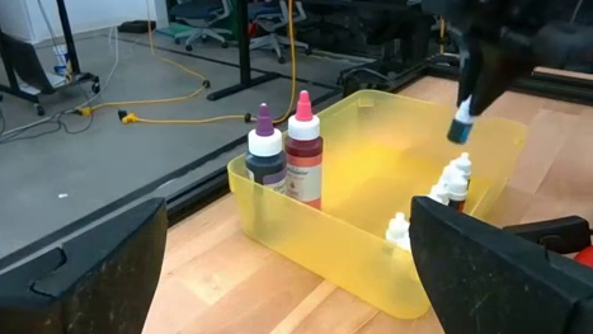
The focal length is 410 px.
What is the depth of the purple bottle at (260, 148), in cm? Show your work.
Real span ≈ 2.7 cm
Edge pixels: (249, 148), (282, 148)
Span in pixels = 282 - 249 = 33 px
Distance from the camera = focal length × real span / span in pixels = 410 × 2.7 / 33 = 33.5 cm
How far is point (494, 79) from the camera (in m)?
0.356
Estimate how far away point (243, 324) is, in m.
0.291
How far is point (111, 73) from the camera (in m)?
3.755
